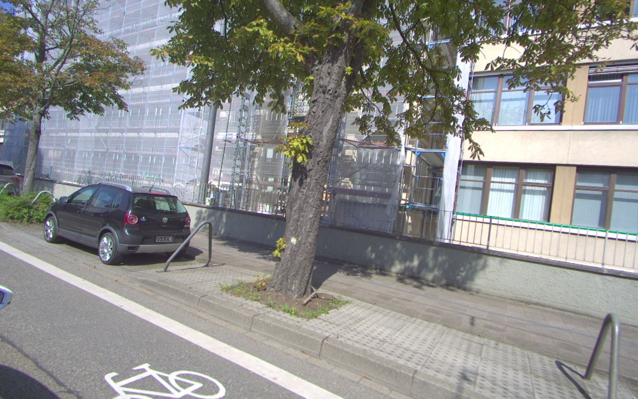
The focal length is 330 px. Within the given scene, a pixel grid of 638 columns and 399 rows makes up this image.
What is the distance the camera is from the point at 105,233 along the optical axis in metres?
6.54

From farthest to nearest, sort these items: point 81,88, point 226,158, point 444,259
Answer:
1. point 226,158
2. point 81,88
3. point 444,259

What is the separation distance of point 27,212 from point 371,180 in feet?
36.1

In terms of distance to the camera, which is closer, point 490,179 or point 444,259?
point 444,259

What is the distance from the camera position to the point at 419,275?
795 cm

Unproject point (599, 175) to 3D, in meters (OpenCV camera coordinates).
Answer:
(11.76, -1.34, 13.80)

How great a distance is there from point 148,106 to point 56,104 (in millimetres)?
15905

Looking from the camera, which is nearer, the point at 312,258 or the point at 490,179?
the point at 312,258

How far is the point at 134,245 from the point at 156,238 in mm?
428

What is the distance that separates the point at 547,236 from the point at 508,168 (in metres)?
3.43

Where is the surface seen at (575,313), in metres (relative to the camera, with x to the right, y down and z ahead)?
(5.00, 1.98, 6.44)

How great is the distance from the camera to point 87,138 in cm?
3138

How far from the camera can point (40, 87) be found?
34.0 feet

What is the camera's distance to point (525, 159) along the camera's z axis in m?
14.7

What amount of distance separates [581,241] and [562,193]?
2.05 m

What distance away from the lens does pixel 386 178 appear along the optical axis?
13.1 metres

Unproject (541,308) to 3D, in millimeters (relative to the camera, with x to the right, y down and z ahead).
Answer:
(4417, 1930, 6565)

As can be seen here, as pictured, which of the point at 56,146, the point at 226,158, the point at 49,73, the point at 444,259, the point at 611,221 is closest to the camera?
the point at 444,259

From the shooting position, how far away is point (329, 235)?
9224 mm

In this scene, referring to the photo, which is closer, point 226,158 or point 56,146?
point 226,158

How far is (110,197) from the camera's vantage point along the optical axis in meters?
6.74

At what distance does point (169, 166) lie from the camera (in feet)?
81.5

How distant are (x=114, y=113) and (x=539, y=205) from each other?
108ft
